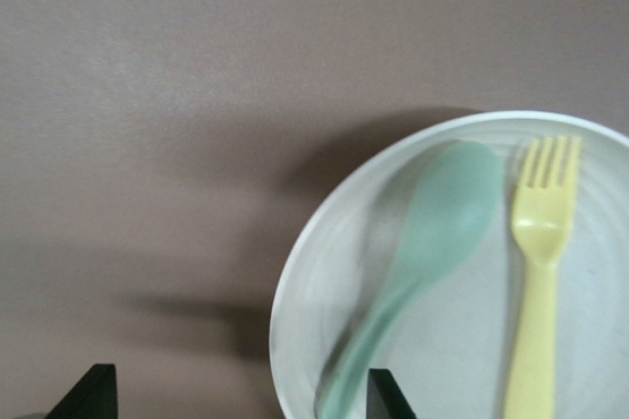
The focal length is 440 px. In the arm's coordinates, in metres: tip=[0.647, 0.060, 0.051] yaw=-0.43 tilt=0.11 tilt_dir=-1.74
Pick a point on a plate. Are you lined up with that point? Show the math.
Plate: at (445, 350)
Spot straight below the gripper: (246, 329)
Gap right in the image ≈ 0.102 m
Gap up in the image ≈ -0.014 m
Image right, in the arm's axes = (cos(yaw), sin(yaw)) = (cos(-0.43), sin(-0.43)) = (0.909, -0.417)
Image up, in the arm's axes = (-sin(yaw), cos(yaw)) = (0.417, 0.909)
Move = gap right × image right + gap up × image up = 0.102 × (0.909, -0.417) + (-0.014) × (0.417, 0.909) = (0.087, -0.055) m
New position = tip + move = (0.647, 0.060) + (0.087, -0.055) = (0.734, 0.005) m
Length of the move = √(0.087² + (-0.055)²) = 0.103 m
Lined up (within 0.02 m)? 0.103 ≥ 0.02, so no
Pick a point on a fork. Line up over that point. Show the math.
Fork: at (542, 217)
Spot straight below the gripper: (246, 329)
Gap right in the image ≈ 0.139 m
Gap up in the image ≈ 0.056 m
Image right, in the arm's axes = (cos(yaw), sin(yaw)) = (cos(-0.43), sin(-0.43)) = (0.909, -0.417)
Image up, in the arm's axes = (-sin(yaw), cos(yaw)) = (0.417, 0.909)
Move = gap right × image right + gap up × image up = 0.139 × (0.909, -0.417) + 0.056 × (0.417, 0.909) = (0.150, -0.007) m
New position = tip + move = (0.647, 0.060) + (0.150, -0.007) = (0.797, 0.053) m
Length of the move = √(0.150² + (-0.007)²) = 0.150 m
Lined up to begin with (within 0.02 m)? 0.150 ≥ 0.02, so no
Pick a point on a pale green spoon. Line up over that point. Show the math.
Pale green spoon: at (453, 203)
Spot straight below the gripper: (246, 329)
Gap right in the image ≈ 0.092 m
Gap up in the image ≈ 0.065 m
Image right, in the arm's axes = (cos(yaw), sin(yaw)) = (cos(-0.43), sin(-0.43)) = (0.909, -0.417)
Image up, in the arm's axes = (-sin(yaw), cos(yaw)) = (0.417, 0.909)
Move = gap right × image right + gap up × image up = 0.092 × (0.909, -0.417) + 0.065 × (0.417, 0.909) = (0.111, 0.021) m
New position = tip + move = (0.647, 0.060) + (0.111, 0.021) = (0.758, 0.081) m
Length of the move = √(0.111² + 0.021²) = 0.113 m
Lined up to begin with (within 0.02 m)? 0.113 ≥ 0.02, so no
